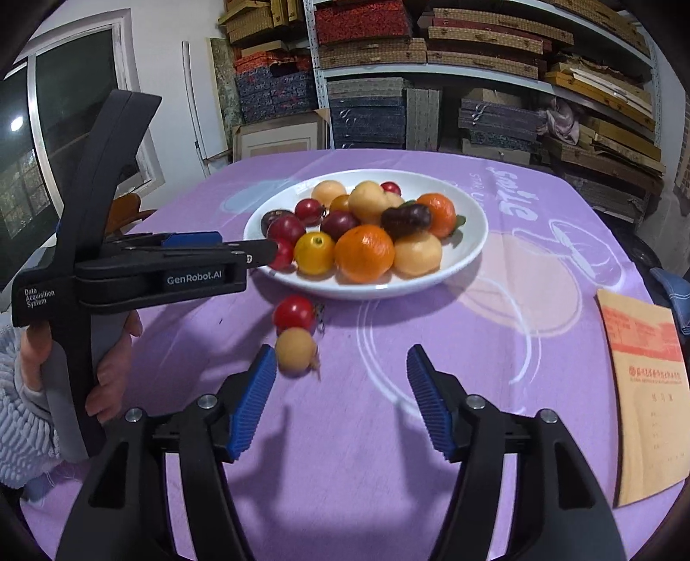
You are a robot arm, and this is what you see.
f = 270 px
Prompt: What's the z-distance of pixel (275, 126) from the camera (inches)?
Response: Approximately 50.1 inches

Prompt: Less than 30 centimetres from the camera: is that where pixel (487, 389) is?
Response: Yes

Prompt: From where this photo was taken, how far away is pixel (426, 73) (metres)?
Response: Approximately 0.957 metres

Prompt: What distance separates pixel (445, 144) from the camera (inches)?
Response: Approximately 46.1 inches

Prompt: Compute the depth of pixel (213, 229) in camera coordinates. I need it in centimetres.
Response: Approximately 36.9 centimetres

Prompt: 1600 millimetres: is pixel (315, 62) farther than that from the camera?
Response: No

